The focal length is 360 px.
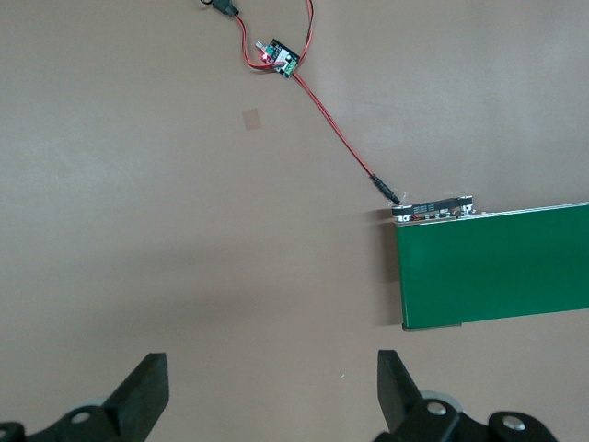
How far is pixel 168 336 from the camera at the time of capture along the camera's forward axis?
22.96 inches

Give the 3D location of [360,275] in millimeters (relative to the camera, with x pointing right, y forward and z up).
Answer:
(100, 567, -81)

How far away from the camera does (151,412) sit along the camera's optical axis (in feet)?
0.439

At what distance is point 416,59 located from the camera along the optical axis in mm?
522

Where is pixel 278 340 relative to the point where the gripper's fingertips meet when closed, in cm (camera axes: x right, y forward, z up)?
(-2.1, 41.8, -12.6)

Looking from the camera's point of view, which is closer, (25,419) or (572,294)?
(572,294)

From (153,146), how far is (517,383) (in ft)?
2.309

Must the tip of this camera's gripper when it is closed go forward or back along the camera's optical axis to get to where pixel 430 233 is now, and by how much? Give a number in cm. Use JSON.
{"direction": "forward", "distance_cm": 32.4}

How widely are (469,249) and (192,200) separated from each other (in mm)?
412

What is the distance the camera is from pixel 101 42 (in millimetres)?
523

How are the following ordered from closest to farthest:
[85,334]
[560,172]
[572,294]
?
[572,294] < [560,172] < [85,334]

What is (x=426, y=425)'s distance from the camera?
0.318 feet

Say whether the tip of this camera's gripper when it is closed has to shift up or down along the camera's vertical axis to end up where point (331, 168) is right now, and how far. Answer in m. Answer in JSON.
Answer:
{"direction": "up", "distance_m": 0.148}

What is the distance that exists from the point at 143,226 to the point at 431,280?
1.446 feet

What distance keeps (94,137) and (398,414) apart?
0.581 metres

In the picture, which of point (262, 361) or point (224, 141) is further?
point (262, 361)

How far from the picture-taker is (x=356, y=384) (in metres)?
0.591

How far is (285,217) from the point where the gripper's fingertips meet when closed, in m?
0.399

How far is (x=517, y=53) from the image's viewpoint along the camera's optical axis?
51.9 centimetres

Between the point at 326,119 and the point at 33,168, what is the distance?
1.508 ft

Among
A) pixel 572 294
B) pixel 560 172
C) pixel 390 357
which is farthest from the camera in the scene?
pixel 560 172

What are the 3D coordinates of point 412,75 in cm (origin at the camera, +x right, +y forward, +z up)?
(17.1, 52.5, 22.2)

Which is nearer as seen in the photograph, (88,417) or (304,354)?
(88,417)

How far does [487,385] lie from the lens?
1.937 feet

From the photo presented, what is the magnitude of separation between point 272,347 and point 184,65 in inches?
18.08

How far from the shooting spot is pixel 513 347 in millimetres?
582

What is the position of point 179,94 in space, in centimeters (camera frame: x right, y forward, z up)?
(-17.6, 53.3, 19.6)
